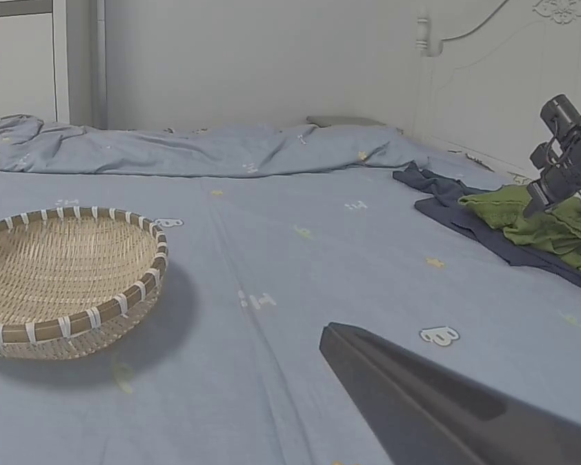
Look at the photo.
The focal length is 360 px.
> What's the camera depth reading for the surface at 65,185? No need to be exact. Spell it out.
Sixty-nine centimetres
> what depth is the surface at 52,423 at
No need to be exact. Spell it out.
Twenty-four centimetres
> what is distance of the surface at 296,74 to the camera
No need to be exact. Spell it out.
One hundred eighty-nine centimetres
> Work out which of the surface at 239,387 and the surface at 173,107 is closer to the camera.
The surface at 239,387
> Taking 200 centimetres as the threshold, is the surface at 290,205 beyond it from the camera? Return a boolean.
False
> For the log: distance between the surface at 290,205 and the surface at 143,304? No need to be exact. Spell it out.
Fifty centimetres
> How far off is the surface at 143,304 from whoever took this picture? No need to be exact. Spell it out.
Thirty-two centimetres
